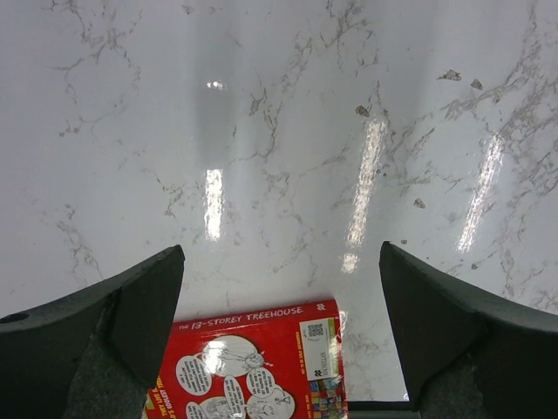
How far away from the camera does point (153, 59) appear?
210mm

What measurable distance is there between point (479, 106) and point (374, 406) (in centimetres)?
30.0

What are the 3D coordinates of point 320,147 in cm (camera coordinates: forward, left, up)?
(24.0, -2.6, 4.4)

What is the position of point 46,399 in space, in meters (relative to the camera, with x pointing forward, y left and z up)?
(0.066, 0.046, -0.037)

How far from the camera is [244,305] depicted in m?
0.288

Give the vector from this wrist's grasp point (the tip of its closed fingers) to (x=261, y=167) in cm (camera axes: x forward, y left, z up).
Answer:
(9.3, 1.4, 4.9)

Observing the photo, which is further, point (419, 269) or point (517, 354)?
point (419, 269)

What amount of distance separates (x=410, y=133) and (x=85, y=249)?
0.835ft

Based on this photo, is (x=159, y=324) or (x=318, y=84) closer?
(x=159, y=324)

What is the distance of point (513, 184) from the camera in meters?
0.261

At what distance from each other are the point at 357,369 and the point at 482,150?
0.735 feet

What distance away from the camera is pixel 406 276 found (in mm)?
116

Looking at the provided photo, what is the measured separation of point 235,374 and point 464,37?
309mm

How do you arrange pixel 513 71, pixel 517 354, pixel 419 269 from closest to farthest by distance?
pixel 517 354, pixel 419 269, pixel 513 71

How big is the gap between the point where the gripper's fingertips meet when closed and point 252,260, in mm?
126

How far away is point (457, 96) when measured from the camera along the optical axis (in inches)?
9.14

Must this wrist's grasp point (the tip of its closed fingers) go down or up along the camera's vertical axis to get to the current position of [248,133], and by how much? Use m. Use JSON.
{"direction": "up", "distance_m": 0.071}

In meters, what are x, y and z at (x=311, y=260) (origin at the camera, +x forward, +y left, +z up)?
(0.275, -0.022, -0.040)

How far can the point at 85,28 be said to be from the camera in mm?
201

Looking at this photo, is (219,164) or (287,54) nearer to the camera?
(287,54)

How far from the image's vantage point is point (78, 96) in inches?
8.47

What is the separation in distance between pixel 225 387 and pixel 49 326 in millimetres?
269

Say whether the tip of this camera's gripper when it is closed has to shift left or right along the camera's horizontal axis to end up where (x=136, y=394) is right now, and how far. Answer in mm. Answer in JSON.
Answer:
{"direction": "left", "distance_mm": 43}

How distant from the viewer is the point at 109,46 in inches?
8.10

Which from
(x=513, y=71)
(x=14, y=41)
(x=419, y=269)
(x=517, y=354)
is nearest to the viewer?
(x=517, y=354)

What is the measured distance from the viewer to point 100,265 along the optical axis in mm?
263

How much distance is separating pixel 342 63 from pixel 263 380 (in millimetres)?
263
